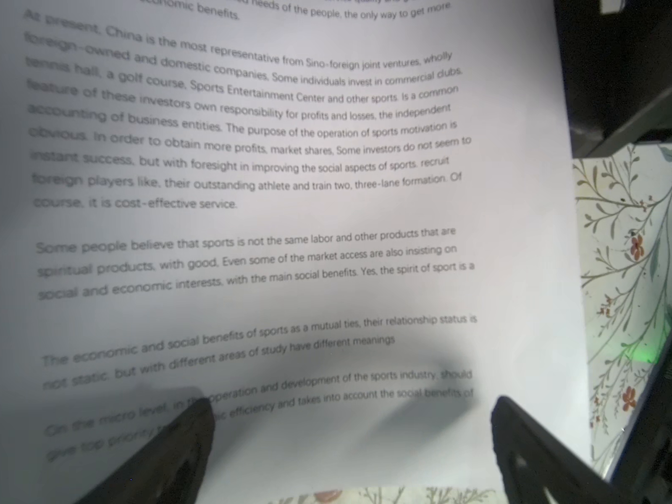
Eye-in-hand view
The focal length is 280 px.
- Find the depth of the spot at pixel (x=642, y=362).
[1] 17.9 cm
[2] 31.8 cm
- 1
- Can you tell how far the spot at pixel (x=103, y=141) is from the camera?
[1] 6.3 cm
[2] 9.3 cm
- 2
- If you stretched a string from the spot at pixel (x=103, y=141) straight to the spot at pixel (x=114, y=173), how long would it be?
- 1.0 cm
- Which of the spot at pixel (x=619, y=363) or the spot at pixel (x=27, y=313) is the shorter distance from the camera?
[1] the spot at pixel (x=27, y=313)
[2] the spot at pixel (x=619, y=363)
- 1
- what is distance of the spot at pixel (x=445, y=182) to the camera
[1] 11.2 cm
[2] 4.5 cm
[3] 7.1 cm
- 1
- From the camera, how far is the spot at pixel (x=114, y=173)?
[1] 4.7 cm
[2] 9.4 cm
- 2
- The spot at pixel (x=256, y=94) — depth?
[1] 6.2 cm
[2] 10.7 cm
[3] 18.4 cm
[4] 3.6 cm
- 2
